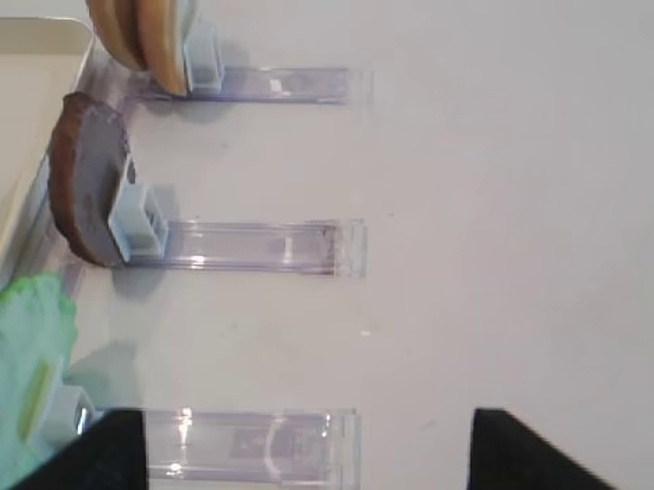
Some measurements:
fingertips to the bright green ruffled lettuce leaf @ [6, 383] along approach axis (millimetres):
136
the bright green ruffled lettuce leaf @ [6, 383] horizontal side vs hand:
left
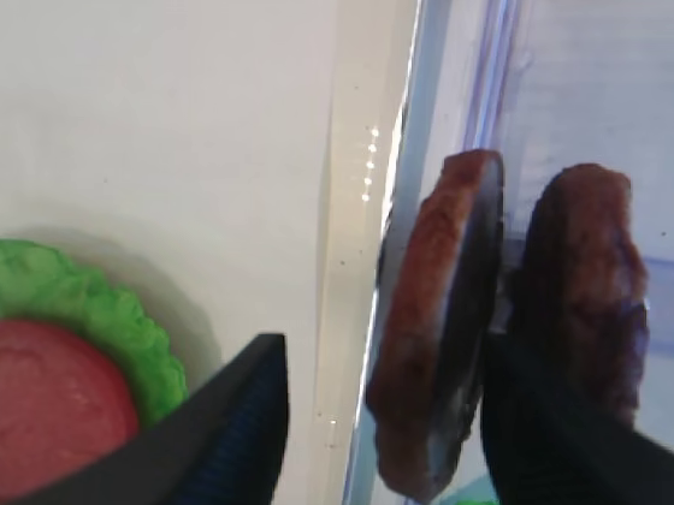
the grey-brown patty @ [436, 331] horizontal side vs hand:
right
